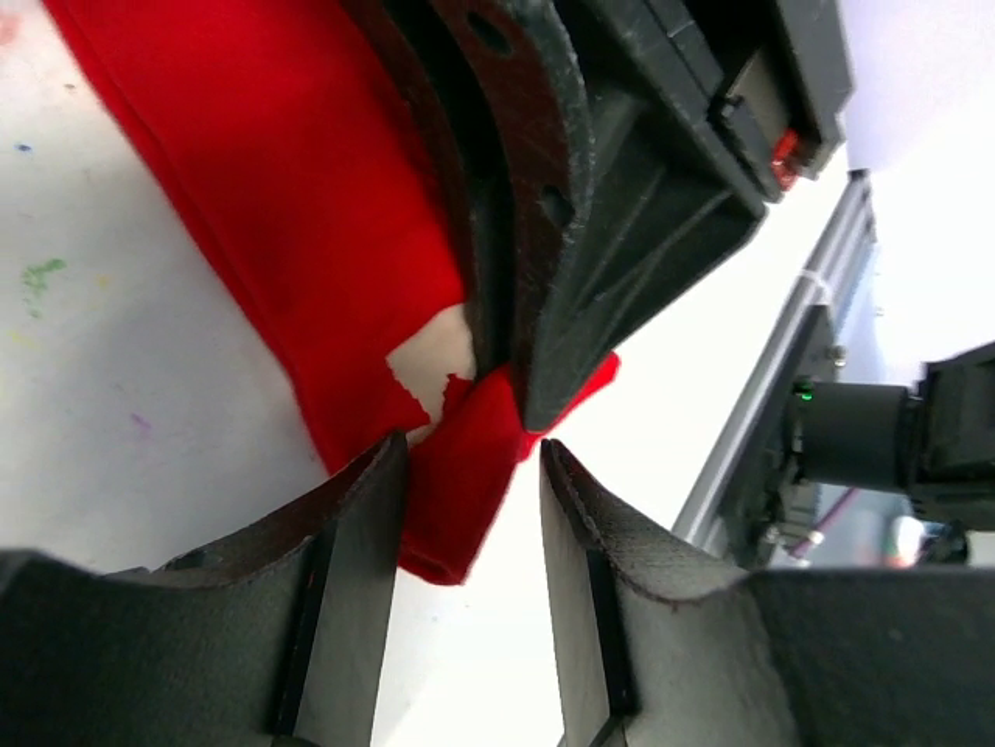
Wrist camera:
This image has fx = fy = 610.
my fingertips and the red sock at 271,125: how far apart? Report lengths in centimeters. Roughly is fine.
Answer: About 8 centimetres.
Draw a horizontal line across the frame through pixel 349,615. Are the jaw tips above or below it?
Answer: Above.
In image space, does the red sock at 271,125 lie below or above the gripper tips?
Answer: Above.
